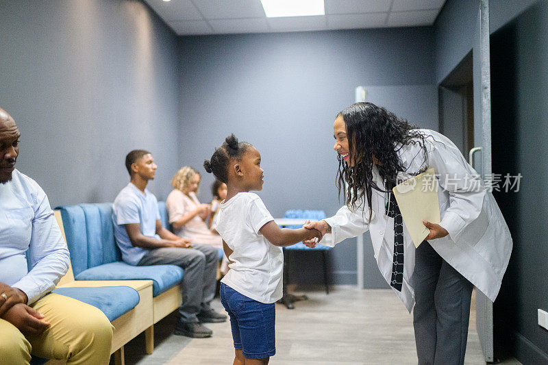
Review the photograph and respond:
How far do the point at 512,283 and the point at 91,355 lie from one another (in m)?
2.46

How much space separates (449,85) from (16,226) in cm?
441

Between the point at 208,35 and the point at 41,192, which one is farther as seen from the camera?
the point at 208,35

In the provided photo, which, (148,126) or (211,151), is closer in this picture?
(148,126)

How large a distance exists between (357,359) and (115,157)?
2.42 meters

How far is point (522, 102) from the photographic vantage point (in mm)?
2723

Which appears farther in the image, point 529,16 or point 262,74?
point 262,74

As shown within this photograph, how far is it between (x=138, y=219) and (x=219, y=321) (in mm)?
1006

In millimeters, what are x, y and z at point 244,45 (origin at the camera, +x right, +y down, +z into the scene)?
(-337, -1585, 5422)

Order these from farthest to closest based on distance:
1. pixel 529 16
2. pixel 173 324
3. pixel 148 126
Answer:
1. pixel 148 126
2. pixel 173 324
3. pixel 529 16

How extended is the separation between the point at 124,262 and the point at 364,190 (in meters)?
2.14

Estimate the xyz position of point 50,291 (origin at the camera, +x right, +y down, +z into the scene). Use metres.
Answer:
(-0.88, 0.43, 1.85)

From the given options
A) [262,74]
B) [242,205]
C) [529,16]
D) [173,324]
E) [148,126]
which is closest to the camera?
[242,205]

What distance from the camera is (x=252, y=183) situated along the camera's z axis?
5.67 feet

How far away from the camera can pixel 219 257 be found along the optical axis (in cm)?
428

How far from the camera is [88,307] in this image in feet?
5.87

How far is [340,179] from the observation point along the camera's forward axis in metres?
1.87

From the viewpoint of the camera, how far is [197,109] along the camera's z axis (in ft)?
18.0

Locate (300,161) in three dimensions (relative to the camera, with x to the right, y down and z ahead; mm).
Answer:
(299, -233, 5312)

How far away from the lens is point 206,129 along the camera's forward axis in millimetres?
5461

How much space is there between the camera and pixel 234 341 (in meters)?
1.73

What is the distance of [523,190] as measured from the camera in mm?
2707

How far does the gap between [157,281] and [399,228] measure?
1.66m
